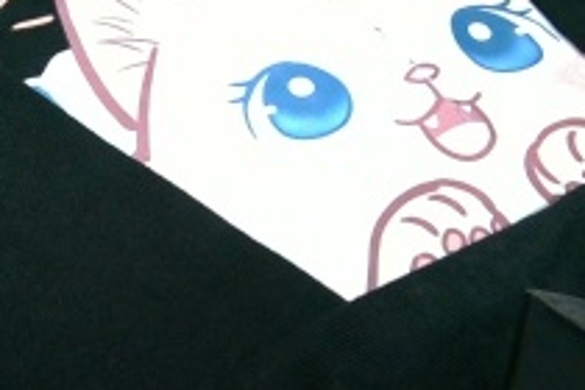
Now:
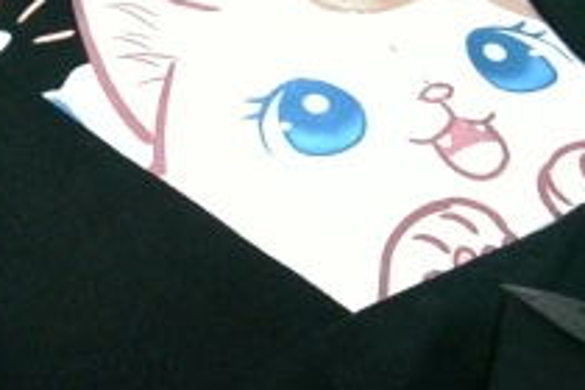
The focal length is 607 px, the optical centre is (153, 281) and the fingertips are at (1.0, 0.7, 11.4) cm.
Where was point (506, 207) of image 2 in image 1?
[494, 188]
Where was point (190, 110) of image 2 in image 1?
[174, 95]
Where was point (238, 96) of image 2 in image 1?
[222, 80]
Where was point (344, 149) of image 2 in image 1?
[329, 132]
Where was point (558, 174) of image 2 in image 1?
[546, 152]
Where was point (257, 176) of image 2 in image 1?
[244, 160]
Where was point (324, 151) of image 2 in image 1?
[310, 135]
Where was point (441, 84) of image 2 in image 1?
[427, 65]
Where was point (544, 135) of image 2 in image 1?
[531, 114]
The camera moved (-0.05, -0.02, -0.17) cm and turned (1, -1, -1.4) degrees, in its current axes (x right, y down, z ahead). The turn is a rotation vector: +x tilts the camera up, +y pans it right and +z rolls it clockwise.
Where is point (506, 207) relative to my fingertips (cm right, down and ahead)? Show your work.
In image 1: (494, 188)
Lens distortion: small
Corrected for the turn = (494, 188) rotated by (-1, 1, 1.4) degrees = (509, 206)
Disparity in x = 509 - 506 = 3 px, too small to triangulate
Depth by eye: about 11.6 cm
Right of the camera = (x - centre x) * depth / focal length = (506 - 153) * 11.6 / 607 = 6.7 cm
Down from the camera = (y - centre y) * depth / focal length = (207 - 281) * 11.6 / 607 = -1.4 cm
From the fingertips = (right, down, depth) - fingertips = (6.7, -1.4, 11.6) - (1.0, 0.7, 11.4) = (5.7, -2.1, 0.2) cm
Would closing now pinch that exact spot? no
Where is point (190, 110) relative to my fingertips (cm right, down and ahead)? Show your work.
In image 1: (174, 95)
Lens distortion: small
Corrected for the turn = (174, 95) rotated by (-1, 1, 1.4) degrees = (189, 107)
Disparity in y = 107 - 110 = -3 px, too small to triangulate
Depth by eye: about 12.8 cm
Right of the camera = (x - centre x) * depth / focal length = (190 - 153) * 12.8 / 607 = 0.8 cm
Down from the camera = (y - centre y) * depth / focal length = (110 - 281) * 12.8 / 607 = -3.6 cm
From the fingertips = (right, down, depth) - fingertips = (0.8, -3.6, 12.8) - (1.0, 0.7, 11.4) = (-0.2, -4.3, 1.4) cm
Would closing now pinch that exact spot? no
